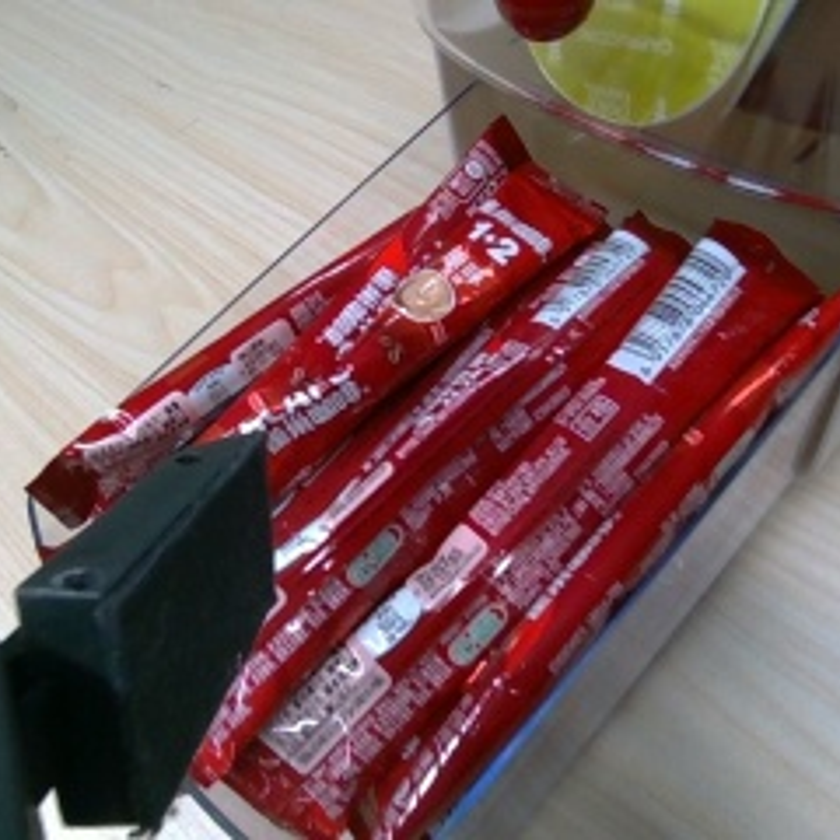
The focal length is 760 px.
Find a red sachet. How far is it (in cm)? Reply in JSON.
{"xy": [421, 785], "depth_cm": 12.4}
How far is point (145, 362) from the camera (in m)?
0.274
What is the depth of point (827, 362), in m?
0.147
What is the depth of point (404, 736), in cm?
14.0
